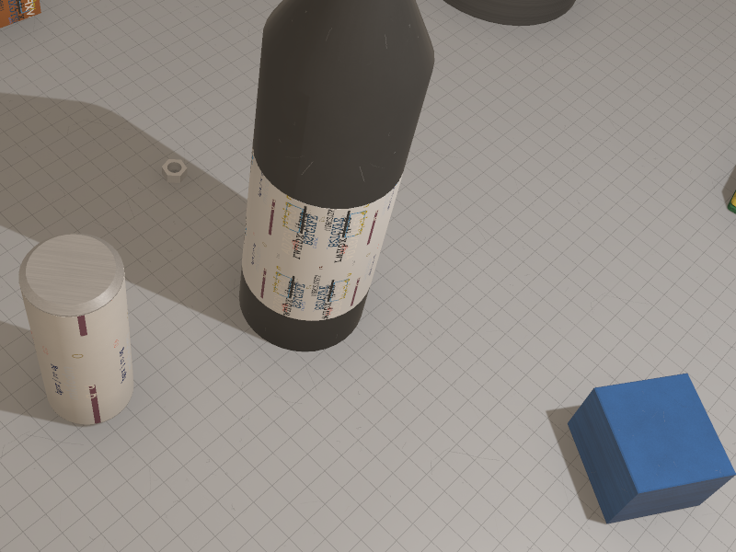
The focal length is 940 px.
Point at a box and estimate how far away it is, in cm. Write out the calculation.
Location: (649, 447)
Edges: (625, 383), (675, 510)
Span in the image = sqrt((675 - 625)**2 + (510 - 383)**2) = 136 px
Physical span ~ 8.9 cm
Depth = focal length * physical span / span in the image = 940 * 8.9 / 136 = 61.5 cm
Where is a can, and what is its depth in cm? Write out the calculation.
Location: (79, 326)
Edges: (34, 340), (127, 317)
Span in the image = sqrt((127 - 34)**2 + (340 - 317)**2) = 96 px
Physical span ~ 5.1 cm
Depth = focal length * physical span / span in the image = 940 * 5.1 / 96 = 49.9 cm
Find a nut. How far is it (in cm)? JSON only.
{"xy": [177, 166], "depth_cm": 70.8}
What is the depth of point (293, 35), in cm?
44.6
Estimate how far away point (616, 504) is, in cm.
58.5
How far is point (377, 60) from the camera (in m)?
0.442
